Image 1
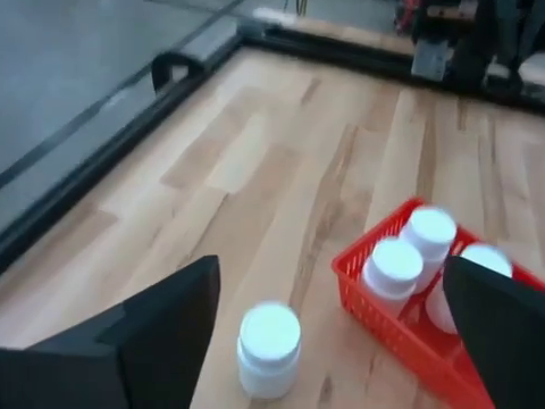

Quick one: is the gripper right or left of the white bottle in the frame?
Left
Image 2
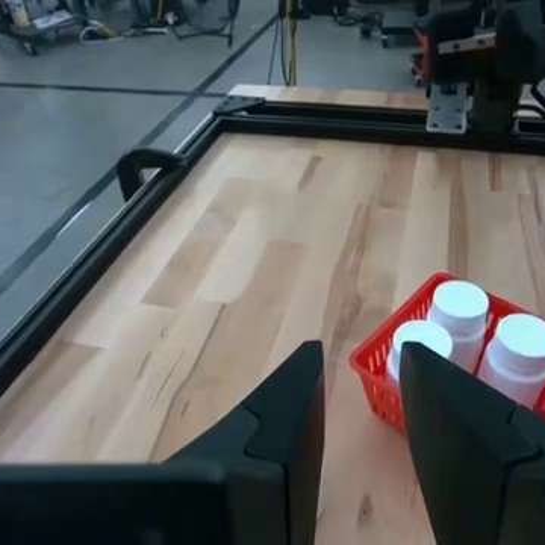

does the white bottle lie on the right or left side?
Right
